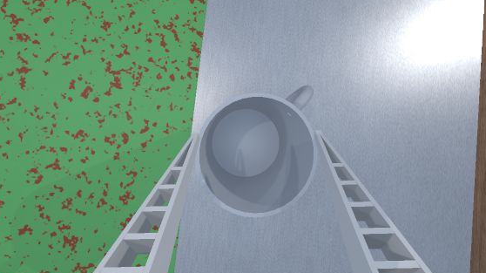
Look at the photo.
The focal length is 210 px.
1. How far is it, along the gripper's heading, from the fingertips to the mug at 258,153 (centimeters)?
8.1 centimeters
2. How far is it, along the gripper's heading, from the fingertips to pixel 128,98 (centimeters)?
11.5 centimeters
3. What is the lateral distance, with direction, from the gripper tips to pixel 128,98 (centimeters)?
Left by 15.0 centimeters
